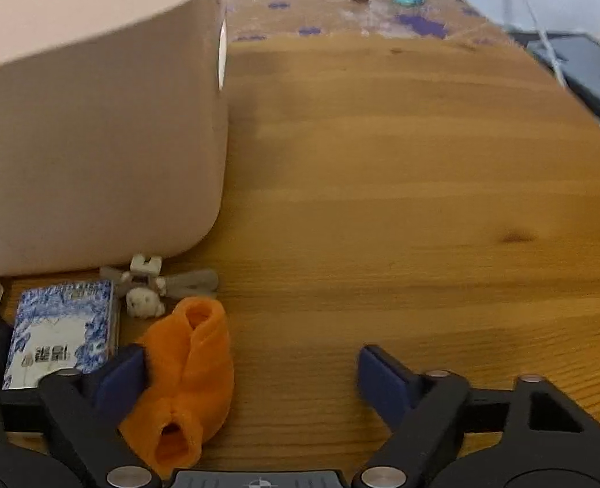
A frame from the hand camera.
Question: Between the point at (x=198, y=272) and the point at (x=75, y=187), what's the distance in centimetres? Round it.
Answer: 6

Question: Guess how far the point at (x=75, y=187) is from the lens. I need it in centimetres. Round it.
Answer: 15

Question: How far do you reckon the point at (x=348, y=21) is from the point at (x=214, y=427) in centimetres? Round it.
Answer: 43

Question: is the point at (x=348, y=21) further away than 20cm from cam
Answer: Yes

Question: Say which is nearer to the lens: the point at (x=377, y=382) or the point at (x=178, y=189).
Answer: point at (x=377, y=382)

Question: From where the camera sits, does the point at (x=198, y=272) lie nearer than the point at (x=214, y=427)?
Answer: No

